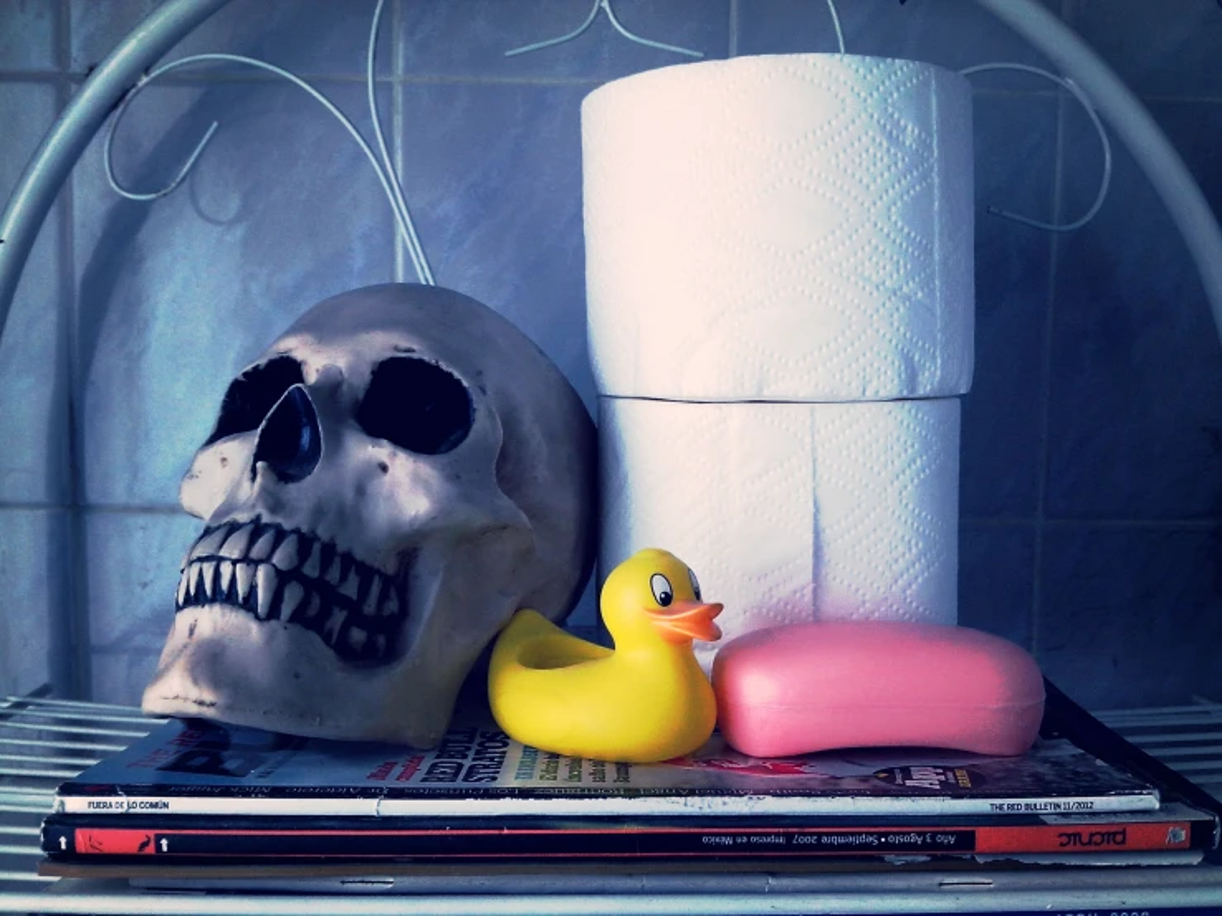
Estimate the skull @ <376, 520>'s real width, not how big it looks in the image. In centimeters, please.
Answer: Looks like 10.9cm.
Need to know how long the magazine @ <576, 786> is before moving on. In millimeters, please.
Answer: Best guess, 277mm.
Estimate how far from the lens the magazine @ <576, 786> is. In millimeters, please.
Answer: 408mm or so.
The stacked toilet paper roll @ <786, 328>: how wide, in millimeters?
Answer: Best guess: 109mm.
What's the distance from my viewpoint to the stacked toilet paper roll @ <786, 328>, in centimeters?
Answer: About 46.2cm.
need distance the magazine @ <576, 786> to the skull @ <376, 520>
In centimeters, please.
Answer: Looks like 9.3cm.
